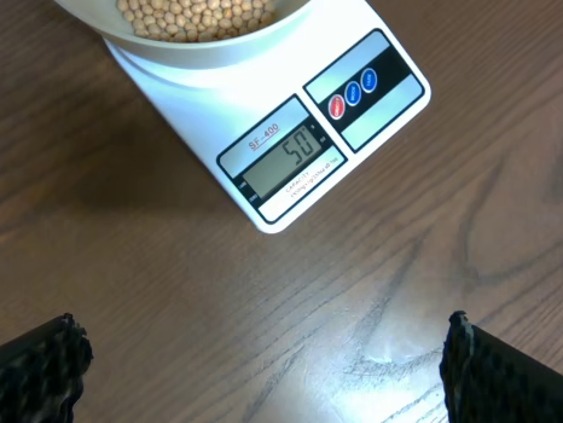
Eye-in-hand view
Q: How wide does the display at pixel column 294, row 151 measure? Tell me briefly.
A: roughly 1.9 cm
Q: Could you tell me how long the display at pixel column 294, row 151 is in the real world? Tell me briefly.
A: Maybe 5.1 cm.
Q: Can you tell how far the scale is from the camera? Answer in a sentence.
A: The scale sits about 25.1 cm away.
